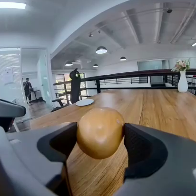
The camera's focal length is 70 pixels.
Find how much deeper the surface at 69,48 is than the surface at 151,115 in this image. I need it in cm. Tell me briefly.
Estimated 393 centimetres.

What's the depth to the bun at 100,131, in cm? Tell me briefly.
Roughly 8 centimetres from the viewpoint.

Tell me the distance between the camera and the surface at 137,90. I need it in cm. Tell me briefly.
It's 78 centimetres away.

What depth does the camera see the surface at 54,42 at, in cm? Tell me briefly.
That's 195 centimetres.

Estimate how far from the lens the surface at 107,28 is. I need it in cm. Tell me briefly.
Looks like 279 centimetres.

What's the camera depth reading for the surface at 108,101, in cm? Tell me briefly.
The camera is 59 centimetres from the surface at 108,101.

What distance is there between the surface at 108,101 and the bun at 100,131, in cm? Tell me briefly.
51 centimetres

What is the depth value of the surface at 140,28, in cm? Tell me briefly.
About 255 centimetres.

